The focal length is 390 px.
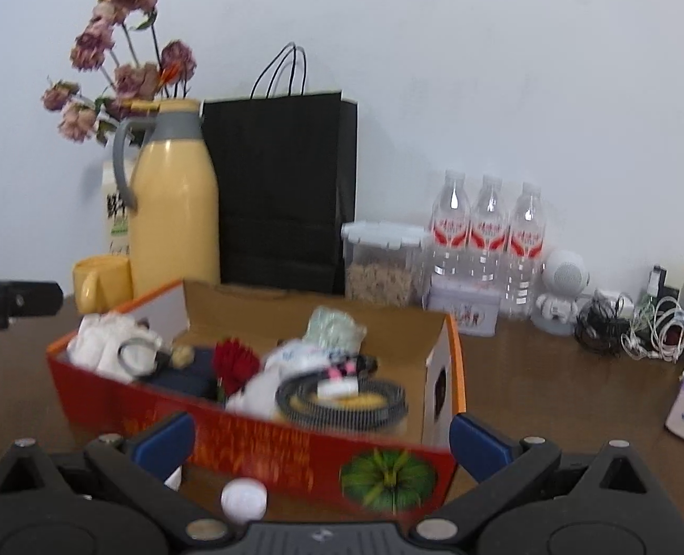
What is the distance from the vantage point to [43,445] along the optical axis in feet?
0.79

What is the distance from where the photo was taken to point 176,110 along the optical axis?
0.48 meters

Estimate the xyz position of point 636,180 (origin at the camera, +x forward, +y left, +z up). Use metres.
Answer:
(0.535, -0.522, 0.190)

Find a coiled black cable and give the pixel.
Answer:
(341, 405)

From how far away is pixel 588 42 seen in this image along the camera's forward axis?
494 millimetres

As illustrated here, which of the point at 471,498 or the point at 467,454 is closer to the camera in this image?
the point at 471,498

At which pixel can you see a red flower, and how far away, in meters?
(236,363), 0.323 meters

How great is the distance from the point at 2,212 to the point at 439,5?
4.598 ft

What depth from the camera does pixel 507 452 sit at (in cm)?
9.2

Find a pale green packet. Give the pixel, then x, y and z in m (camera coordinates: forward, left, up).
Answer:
(333, 329), at (0.398, 0.009, -0.053)

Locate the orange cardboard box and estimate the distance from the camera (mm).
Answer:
[270, 447], 221 mm

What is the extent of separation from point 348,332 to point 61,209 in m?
0.94

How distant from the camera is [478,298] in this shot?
533 millimetres

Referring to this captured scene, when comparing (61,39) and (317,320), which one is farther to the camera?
(61,39)

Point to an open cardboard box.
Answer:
(238,442)

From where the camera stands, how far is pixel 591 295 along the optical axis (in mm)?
589

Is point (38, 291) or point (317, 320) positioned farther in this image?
point (317, 320)

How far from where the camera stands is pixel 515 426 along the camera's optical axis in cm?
32.9

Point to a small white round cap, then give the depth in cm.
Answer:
[244,500], 21.8 cm

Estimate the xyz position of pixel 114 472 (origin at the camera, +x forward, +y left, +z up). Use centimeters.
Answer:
(6.3, 4.7, -3.9)

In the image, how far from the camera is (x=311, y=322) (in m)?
0.40

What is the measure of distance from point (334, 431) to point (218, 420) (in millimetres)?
73

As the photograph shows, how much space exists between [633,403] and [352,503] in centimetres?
38.3
